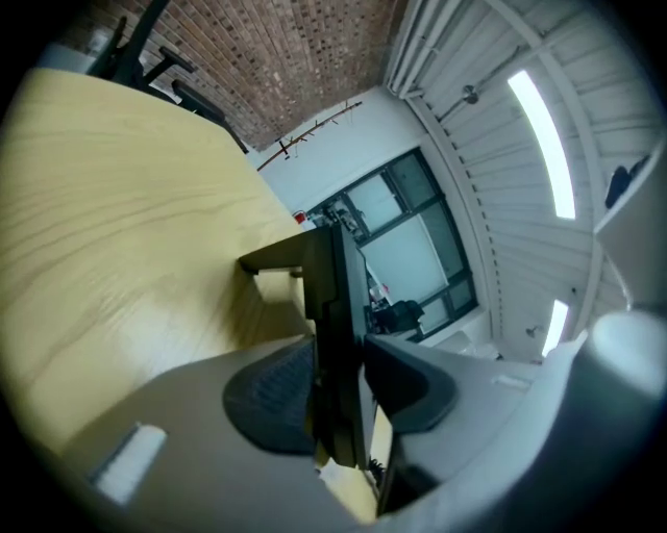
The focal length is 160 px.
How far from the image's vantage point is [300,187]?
2087 millimetres

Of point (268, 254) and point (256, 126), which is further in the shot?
point (256, 126)

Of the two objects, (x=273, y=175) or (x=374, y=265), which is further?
(x=374, y=265)

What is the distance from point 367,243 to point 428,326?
2304 millimetres

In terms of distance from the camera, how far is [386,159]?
6.414 feet

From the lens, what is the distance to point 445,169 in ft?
6.20

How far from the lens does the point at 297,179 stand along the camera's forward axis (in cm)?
204.9

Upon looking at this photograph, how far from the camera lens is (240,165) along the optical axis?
0.833 feet

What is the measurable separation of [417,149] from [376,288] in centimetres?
249.5

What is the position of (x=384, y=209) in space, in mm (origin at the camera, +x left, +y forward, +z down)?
(-803, 2439, -840)

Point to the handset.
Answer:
(336, 344)

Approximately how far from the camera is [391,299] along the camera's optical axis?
278.8 centimetres

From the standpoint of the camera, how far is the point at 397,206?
2415mm

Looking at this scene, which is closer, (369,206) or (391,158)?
(391,158)

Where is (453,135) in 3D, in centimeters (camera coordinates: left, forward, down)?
(-167.8, 153.6, -177.2)

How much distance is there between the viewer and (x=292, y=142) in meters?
1.35

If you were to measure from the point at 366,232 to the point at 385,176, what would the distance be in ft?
3.17

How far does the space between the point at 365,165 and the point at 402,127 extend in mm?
862
